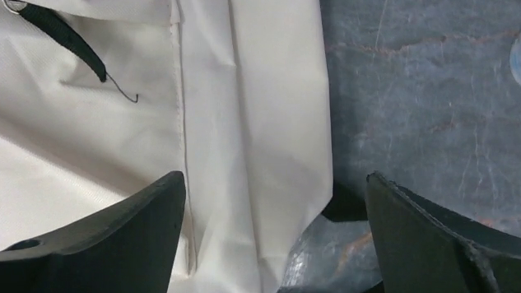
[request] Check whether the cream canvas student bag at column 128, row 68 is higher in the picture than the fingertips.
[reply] yes
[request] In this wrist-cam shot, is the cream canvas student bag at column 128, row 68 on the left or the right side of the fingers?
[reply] left
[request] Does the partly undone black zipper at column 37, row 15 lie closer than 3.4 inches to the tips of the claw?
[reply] no
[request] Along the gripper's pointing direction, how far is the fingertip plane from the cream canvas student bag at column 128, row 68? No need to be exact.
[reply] 7 centimeters
